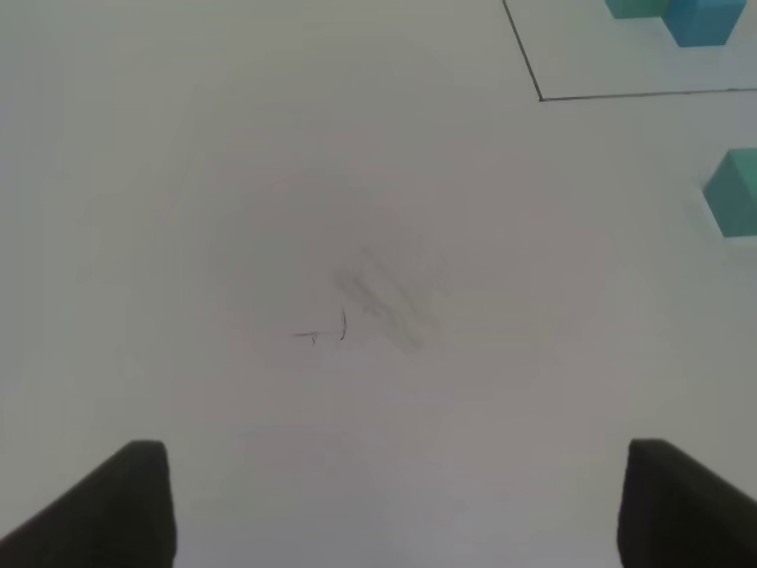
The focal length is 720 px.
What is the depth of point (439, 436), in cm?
39.0
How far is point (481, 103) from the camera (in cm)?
54.7
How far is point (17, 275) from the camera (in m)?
0.429
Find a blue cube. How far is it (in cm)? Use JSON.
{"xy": [698, 23], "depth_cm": 59.2}
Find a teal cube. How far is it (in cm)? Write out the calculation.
Location: (731, 188)
Edge pixels: (730, 150), (730, 236)
Size in pixels = 236 - 150 = 86 px
Actual size: about 5.7 cm
Distance from the camera = focal length * actual size / size in pixels = 720 * 5.7 / 86 = 47.7 cm
